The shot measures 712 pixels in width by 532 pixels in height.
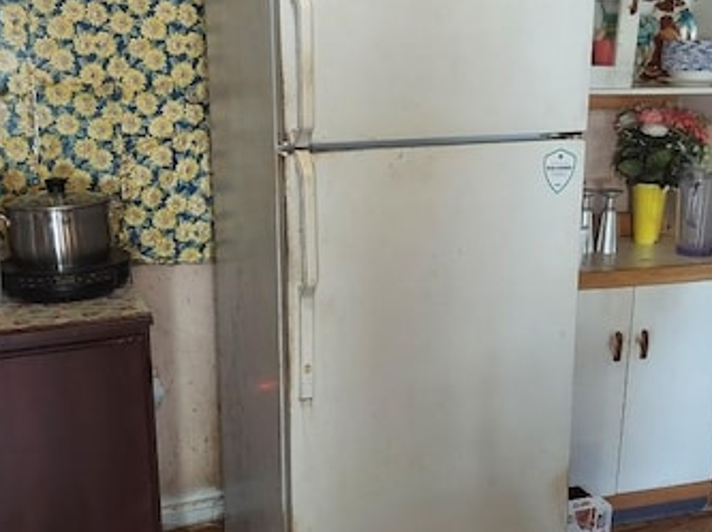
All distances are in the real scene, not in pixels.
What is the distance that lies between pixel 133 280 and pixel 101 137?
0.41m

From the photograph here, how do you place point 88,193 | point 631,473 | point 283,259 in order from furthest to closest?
point 631,473 > point 88,193 > point 283,259

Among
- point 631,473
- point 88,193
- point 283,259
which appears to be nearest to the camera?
point 283,259

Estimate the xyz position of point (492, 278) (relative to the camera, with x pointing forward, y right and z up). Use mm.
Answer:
(2254, 324, -30)

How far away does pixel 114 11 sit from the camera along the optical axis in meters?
2.56

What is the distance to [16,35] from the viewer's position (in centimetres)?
250

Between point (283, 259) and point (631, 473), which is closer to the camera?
point (283, 259)

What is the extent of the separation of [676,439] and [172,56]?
190cm

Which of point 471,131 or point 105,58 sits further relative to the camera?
point 105,58

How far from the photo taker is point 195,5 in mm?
2626

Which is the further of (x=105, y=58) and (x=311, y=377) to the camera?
(x=105, y=58)

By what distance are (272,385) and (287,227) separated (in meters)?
0.42

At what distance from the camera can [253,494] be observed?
2530mm

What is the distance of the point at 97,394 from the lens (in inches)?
88.2

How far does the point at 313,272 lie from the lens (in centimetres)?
206

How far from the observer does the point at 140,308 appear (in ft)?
7.49

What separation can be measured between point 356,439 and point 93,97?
1.17m

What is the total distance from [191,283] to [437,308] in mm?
895

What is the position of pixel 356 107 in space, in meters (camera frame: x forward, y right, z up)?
(2.04, 0.00, 0.34)

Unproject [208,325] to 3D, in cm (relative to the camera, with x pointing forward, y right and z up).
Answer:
(286, -44, -18)

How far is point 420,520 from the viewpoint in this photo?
7.64ft

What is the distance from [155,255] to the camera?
9.01 ft

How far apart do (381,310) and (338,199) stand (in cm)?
28
